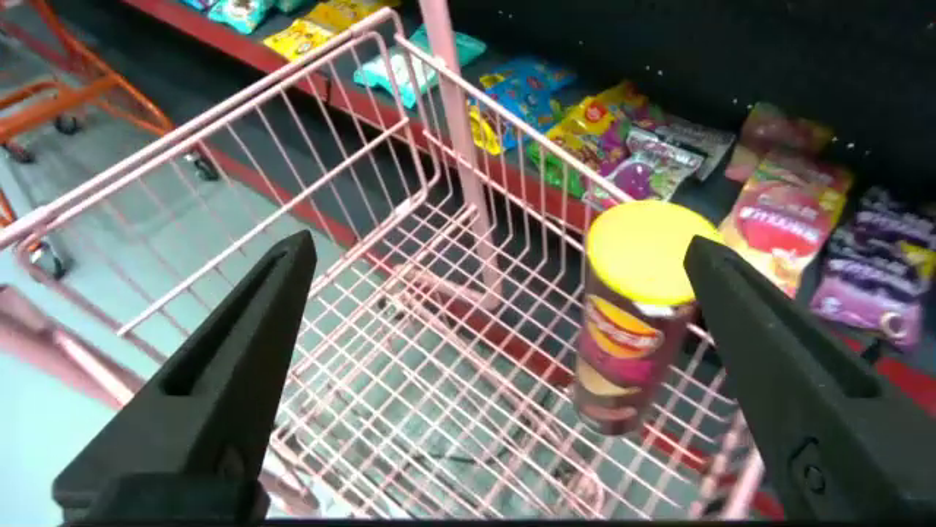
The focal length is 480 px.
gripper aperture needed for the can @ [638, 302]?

6 centimetres, roughly.

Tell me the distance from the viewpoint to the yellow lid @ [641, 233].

Somewhere near 25 centimetres.

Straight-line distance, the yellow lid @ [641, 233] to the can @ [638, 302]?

About 4 centimetres, straight-line.

